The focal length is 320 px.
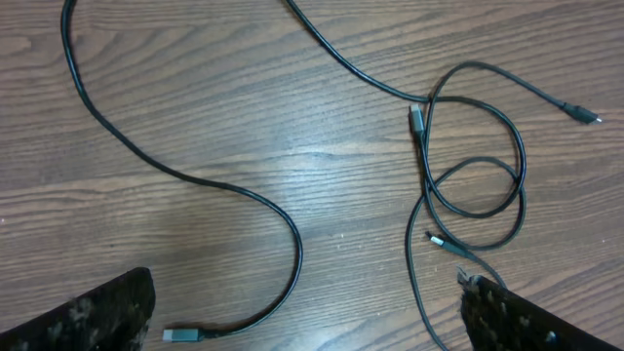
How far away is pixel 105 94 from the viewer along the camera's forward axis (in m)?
0.269

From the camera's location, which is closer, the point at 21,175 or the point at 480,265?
the point at 21,175

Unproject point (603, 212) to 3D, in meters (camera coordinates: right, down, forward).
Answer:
(0.312, 0.039, 0.337)

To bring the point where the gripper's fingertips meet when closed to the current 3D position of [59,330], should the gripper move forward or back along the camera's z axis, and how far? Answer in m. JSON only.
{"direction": "back", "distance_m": 0.035}

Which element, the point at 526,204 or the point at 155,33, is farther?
the point at 526,204

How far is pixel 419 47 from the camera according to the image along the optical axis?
31.6 centimetres

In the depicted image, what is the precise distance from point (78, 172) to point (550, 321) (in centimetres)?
31.5

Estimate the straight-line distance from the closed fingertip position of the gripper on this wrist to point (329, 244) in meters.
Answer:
0.197

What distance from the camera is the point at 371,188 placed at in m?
0.299

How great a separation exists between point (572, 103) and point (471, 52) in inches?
5.09

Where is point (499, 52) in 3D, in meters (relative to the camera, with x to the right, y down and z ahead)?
(0.197, -0.130, 0.330)

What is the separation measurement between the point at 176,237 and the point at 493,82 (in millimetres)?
344

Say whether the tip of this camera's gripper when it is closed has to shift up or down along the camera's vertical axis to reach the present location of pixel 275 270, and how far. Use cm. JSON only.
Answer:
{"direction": "down", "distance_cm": 5.0}

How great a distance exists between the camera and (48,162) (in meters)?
0.258

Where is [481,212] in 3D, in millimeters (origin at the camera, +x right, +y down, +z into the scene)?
(168, 36, 315)

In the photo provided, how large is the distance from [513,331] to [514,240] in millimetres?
293

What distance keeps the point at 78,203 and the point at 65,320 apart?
0.804 feet

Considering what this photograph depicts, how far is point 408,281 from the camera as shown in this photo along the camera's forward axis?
0.299m

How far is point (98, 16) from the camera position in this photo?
27.2 centimetres

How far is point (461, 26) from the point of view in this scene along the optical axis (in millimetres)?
325

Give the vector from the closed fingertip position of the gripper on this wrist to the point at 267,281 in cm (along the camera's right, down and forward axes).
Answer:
(-3.9, 5.9, 18.4)

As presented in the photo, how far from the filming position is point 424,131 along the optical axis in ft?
1.003

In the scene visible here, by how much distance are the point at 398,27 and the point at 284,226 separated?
0.737ft

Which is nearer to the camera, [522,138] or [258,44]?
[258,44]

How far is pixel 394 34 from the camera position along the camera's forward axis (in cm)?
31.3
